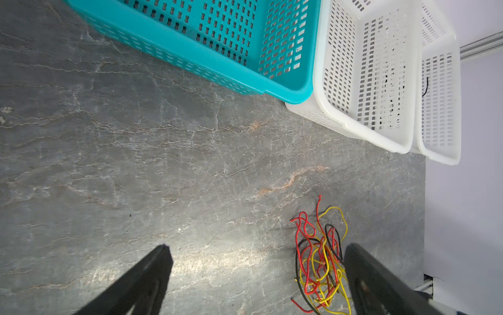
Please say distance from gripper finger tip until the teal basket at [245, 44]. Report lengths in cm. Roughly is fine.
28 centimetres.

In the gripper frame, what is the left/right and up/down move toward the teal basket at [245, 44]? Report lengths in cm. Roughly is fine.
1 centimetre to the left, 11 centimetres up.

